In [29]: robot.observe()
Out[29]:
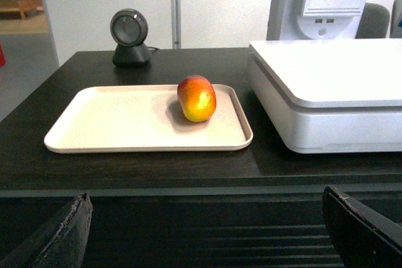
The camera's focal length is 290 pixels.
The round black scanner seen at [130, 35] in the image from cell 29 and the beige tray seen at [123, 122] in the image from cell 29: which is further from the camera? the round black scanner
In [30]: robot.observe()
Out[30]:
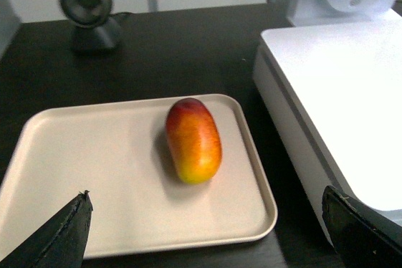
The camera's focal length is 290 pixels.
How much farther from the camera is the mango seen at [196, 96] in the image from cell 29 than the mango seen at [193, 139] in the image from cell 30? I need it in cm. 13.1 centimetres
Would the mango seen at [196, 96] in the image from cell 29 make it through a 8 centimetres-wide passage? yes
